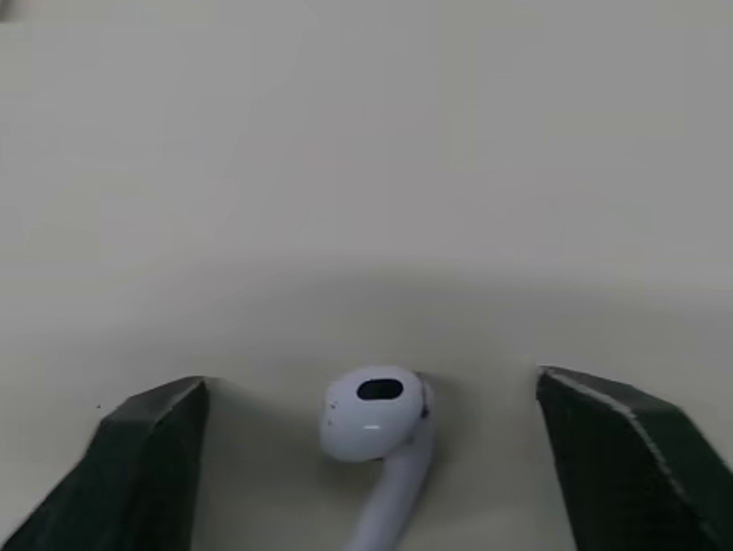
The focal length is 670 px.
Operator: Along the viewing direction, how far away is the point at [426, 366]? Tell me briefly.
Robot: 10.2 cm.
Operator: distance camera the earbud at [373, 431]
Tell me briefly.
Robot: About 8.8 cm from the camera.
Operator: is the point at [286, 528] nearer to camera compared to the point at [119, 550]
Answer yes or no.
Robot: no
